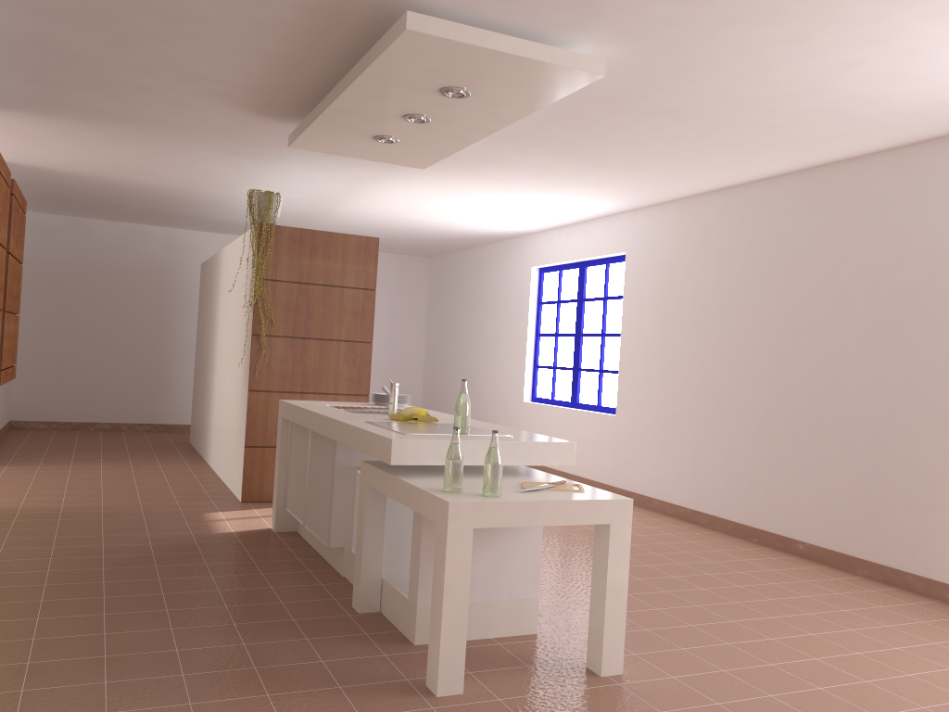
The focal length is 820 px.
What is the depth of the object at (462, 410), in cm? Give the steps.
Endpoints: (464, 378), (462, 434)
Physical span: about 23.8 cm
Apparent span = sqrt((464 - 462)^2 + (434 - 378)^2) = 56 px
Depth = focal length * physical span / apparent span = 820 * 23.8 / 56 = 348.5 cm
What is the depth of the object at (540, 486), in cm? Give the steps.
Endpoints: (521, 491), (567, 480)
Physical span: about 18.0 cm
Apparent span = sqrt((567 - 521)^2 + (491 - 480)^2) = 47 px
Depth = focal length * physical span / apparent span = 820 * 18.0 / 47 = 314.0 cm
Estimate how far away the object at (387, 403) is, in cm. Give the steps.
Endpoints: (371, 402), (410, 403)
Physical span: about 25.1 cm
Apparent span = sqrt((410 - 371)^2 + (403 - 402)^2) = 39 px
Depth = focal length * physical span / apparent span = 820 * 25.1 / 39 = 527.7 cm
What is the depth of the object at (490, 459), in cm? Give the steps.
Endpoints: (495, 429), (491, 497)
Physical span: about 23.9 cm
Apparent span = sqrt((495 - 491)^2 + (497 - 429)^2) = 68 px
Depth = focal length * physical span / apparent span = 820 * 23.9 / 68 = 288.2 cm
